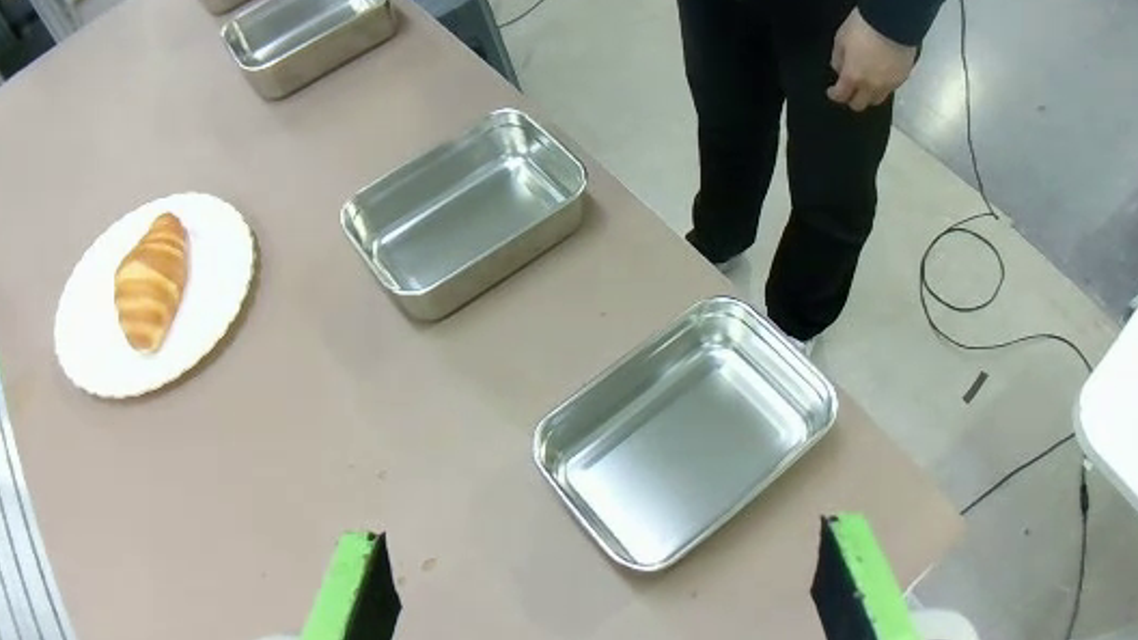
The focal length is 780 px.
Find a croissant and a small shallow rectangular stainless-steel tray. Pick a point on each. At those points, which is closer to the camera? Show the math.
Croissant: at (154, 274), depth ≈ 62.9 cm
Small shallow rectangular stainless-steel tray: at (660, 451), depth ≈ 54.6 cm
Compare the depths: 54.6 < 62.9
Answer: small shallow rectangular stainless-steel tray
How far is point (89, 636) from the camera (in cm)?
50.4
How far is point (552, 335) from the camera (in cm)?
60.2
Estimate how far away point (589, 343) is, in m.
0.59
